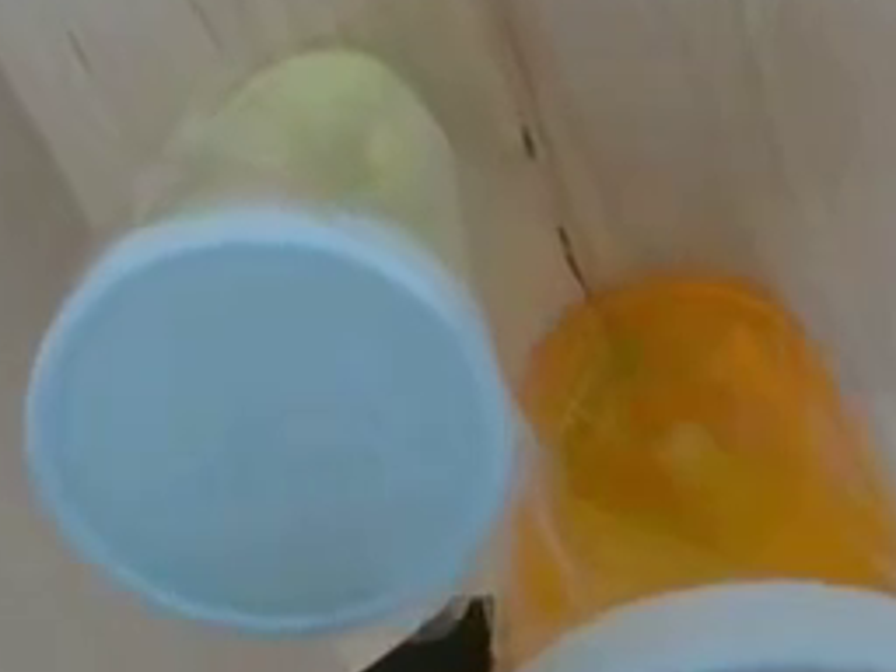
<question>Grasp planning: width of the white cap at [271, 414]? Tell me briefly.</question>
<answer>The real width of the white cap at [271, 414] is roughly 2.5 cm.</answer>
